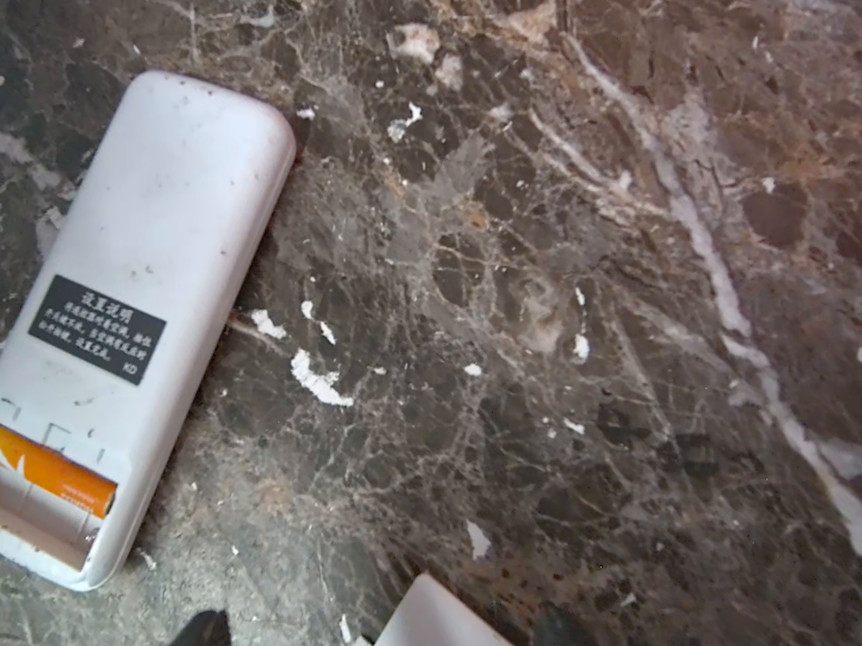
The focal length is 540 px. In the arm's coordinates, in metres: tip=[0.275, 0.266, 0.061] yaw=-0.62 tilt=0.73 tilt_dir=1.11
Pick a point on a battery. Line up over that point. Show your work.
Battery: pixel (8, 448)
Spot straight below the gripper: (396, 592)
Gap right in the image ≈ -0.103 m
Gap up in the image ≈ 0.034 m
Image right, in the arm's axes = (cos(yaw), sin(yaw)) = (cos(-0.62), sin(-0.62)) = (0.814, -0.581)
Image up, in the arm's axes = (-sin(yaw), cos(yaw)) = (0.581, 0.814)
Move = gap right × image right + gap up × image up = -0.103 × (0.814, -0.581) + 0.034 × (0.581, 0.814) = (-0.064, 0.088) m
Goal = tip + move = (0.275, 0.266) + (-0.064, 0.088) = (0.211, 0.354) m
Length of the move = √((-0.064)² + 0.088²) = 0.109 m
Lined up to begin with (within 0.02 m)? 0.109 ≥ 0.02, so no
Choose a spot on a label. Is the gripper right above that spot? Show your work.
Label: pixel (84, 320)
Spot straight below the gripper: (396, 592)
Gap right in the image ≈ -0.084 m
Gap up in the image ≈ 0.066 m
Image right, in the arm's axes = (cos(yaw), sin(yaw)) = (cos(-0.62), sin(-0.62)) = (0.814, -0.581)
Image up, in the arm's axes = (-sin(yaw), cos(yaw)) = (0.581, 0.814)
Move = gap right × image right + gap up × image up = -0.084 × (0.814, -0.581) + 0.066 × (0.581, 0.814) = (-0.030, 0.103) m
Goal = tip + move = (0.275, 0.266) + (-0.030, 0.103) = (0.245, 0.369) m
Length of the move = √((-0.030)² + 0.103²) = 0.107 m
Lined up (within 0.02 m)? 0.107 ≥ 0.02, so no
